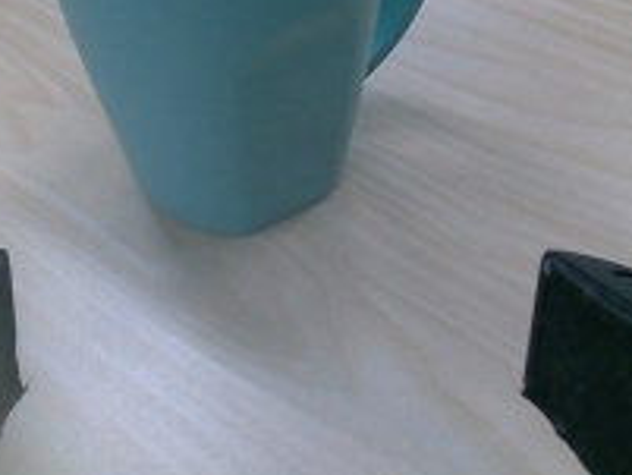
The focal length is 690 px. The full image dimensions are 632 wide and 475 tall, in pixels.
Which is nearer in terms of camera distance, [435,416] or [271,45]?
[271,45]

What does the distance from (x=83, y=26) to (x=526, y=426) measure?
0.15 m

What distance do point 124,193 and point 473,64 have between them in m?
0.14

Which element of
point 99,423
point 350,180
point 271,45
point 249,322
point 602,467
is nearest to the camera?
point 602,467

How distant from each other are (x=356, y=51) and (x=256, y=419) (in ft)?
0.32

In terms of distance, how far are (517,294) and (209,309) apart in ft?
0.29

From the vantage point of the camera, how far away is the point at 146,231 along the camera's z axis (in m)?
0.22

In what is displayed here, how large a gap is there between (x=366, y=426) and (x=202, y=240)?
0.250 ft

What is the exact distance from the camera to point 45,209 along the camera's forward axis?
22.0 cm

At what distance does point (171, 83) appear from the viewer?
0.512 ft

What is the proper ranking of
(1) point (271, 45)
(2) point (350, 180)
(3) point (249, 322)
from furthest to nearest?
(2) point (350, 180) → (3) point (249, 322) → (1) point (271, 45)

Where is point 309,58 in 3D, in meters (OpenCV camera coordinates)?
(-0.002, -0.042, 0.161)

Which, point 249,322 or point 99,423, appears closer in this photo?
point 99,423

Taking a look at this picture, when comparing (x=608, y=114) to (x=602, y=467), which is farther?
(x=608, y=114)

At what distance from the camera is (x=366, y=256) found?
0.21 meters

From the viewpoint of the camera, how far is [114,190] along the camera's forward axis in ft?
0.74

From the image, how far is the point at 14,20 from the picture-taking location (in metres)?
0.28

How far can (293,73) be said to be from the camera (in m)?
0.16

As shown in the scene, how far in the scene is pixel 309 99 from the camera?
174 millimetres

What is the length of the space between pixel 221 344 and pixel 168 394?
21mm

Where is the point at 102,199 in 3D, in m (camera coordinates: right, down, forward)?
(-0.072, -0.013, 0.223)

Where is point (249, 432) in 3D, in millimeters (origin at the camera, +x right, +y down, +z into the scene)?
(-18, 51, 178)

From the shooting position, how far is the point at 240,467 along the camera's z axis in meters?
0.17
